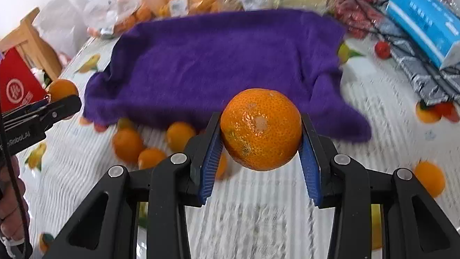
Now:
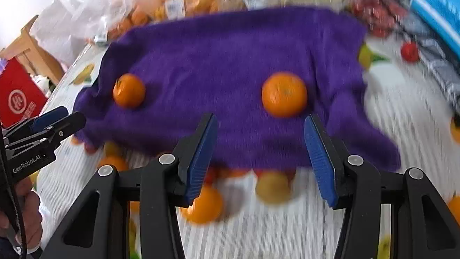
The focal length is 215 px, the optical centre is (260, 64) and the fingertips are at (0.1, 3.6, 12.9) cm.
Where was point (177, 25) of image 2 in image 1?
[181, 22]
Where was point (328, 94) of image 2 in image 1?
[311, 79]
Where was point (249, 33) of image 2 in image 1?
[246, 31]
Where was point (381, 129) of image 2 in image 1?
[355, 108]
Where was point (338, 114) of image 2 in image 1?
[319, 94]
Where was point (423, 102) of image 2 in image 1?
[391, 88]
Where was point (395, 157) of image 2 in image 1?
[366, 129]
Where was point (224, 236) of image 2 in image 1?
[227, 191]
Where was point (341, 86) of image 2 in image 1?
[321, 73]
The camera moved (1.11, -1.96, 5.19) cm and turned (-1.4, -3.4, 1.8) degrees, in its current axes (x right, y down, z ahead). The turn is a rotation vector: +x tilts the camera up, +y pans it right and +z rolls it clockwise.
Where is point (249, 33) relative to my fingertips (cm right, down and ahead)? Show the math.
Same point in image 1: (246, 31)
Lens distortion: small
With the camera's turn undone = (246, 31) rotated by (1.4, 3.4, -1.8) degrees = (258, 26)
Parallax in x = 258 − 249 = 9 px, too small to triangulate
Depth by eye ≈ 31.3 cm
Right of the camera = (x − centre x) × depth / focal length = (249 − 260) × 31.3 / 215 = -1.6 cm
Down from the camera = (y − centre y) × depth / focal length = (33 − 64) × 31.3 / 215 = -4.5 cm
Offset = (right, down, depth) − fingertips = (-1.6, -4.5, 31.3) − (0.1, 3.6, 12.9) = (-1.7, -8.1, 18.4) cm
Between the fingers? no
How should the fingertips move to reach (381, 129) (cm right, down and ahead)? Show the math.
Same point in image 1: (355, 108)
Lens distortion: too large to triangulate
Depth by eye ≈ 17.6 cm
Right of the camera ≈ 11.7 cm
Down from the camera ≈ 6.3 cm
Offset = (right, down, depth) − fingertips = (11.7, 6.3, 17.6) − (0.1, 3.6, 12.9) = (11.6, 2.7, 4.7) cm
Between the fingers? no
